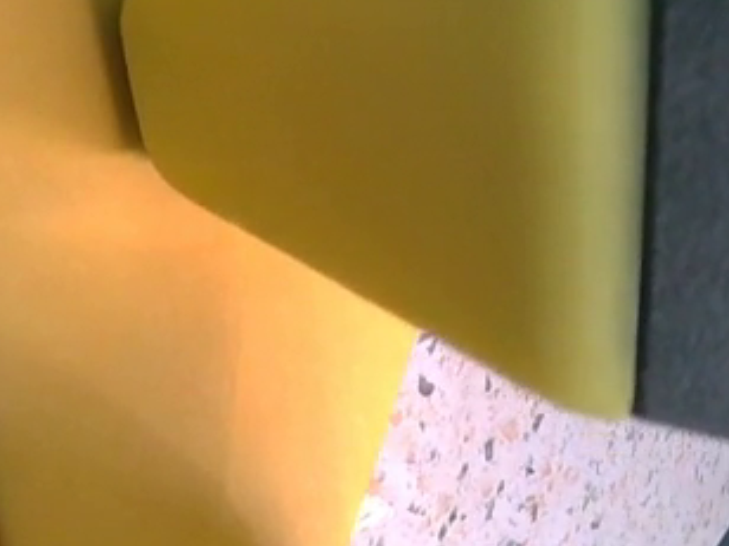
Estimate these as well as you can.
1. What's the distance from my viewpoint to the paper near (95, 348)? Answer in m. A rough figure will do. Just the number.
0.07
2. Estimate the distance between the camera and the point at (159, 417). Answer in m. A rough figure will do. Just the number.
0.08
3. The point at (727, 469) and the point at (152, 355): distance? Answer in m. A rough figure will do. Just the number.
0.22
4. how much behind the point at (13, 280) is the point at (611, 535)
Answer in m. A rough figure will do. Just the number.
0.12
